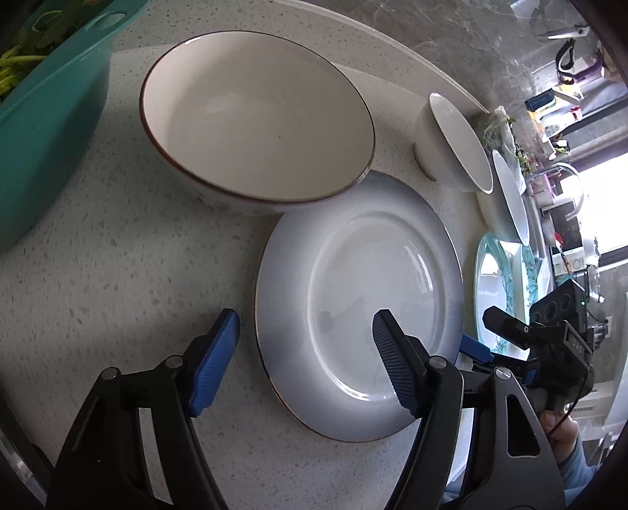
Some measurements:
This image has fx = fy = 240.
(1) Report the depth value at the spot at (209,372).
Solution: Looks like 75 millimeters.
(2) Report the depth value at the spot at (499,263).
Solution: Looks like 294 millimeters.
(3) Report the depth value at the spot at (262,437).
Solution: Looks like 107 millimeters.
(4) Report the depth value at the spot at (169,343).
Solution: Looks like 97 millimeters.
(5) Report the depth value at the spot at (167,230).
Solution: Looks like 107 millimeters.
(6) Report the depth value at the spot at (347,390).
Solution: Looks like 120 millimeters.
